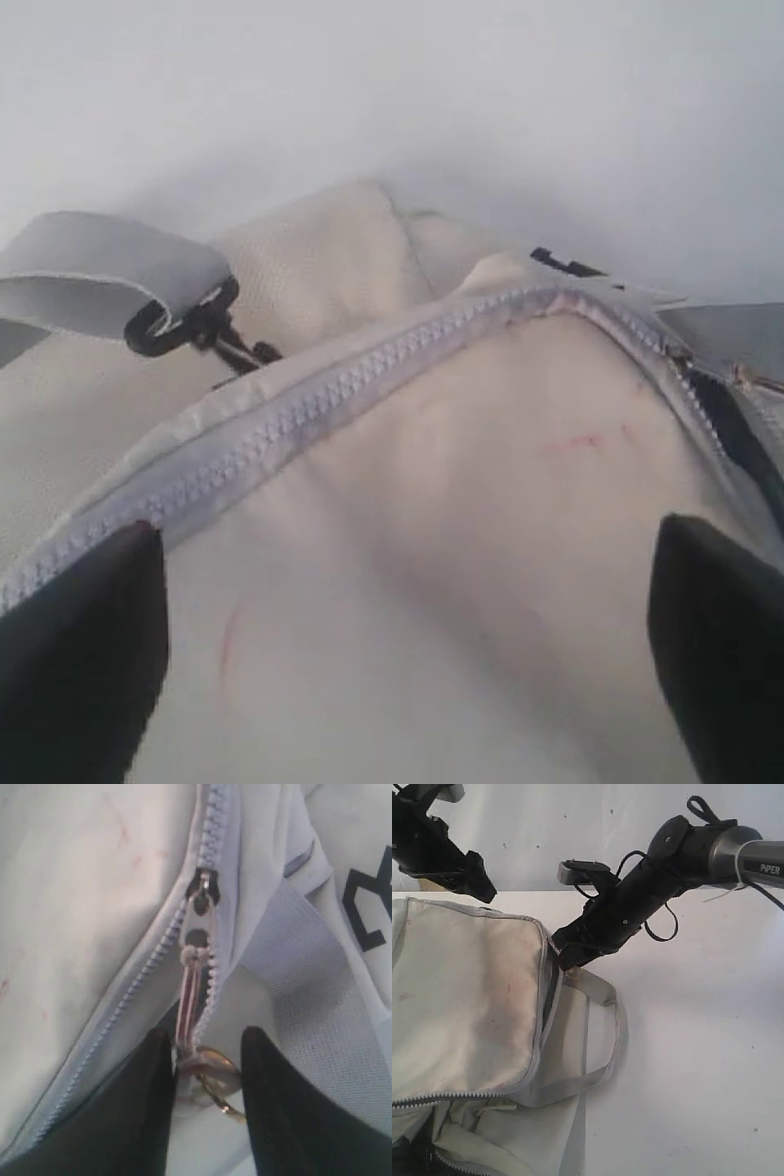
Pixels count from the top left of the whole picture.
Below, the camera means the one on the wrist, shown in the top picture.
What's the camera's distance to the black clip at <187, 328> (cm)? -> 26.0 cm.
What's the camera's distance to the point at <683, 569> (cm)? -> 11.2 cm.
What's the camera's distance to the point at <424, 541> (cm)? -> 23.0 cm.
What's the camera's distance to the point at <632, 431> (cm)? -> 23.3 cm.
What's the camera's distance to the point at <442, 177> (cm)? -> 33.9 cm.
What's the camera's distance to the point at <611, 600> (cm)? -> 23.3 cm.
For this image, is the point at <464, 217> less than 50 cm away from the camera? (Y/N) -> Y.
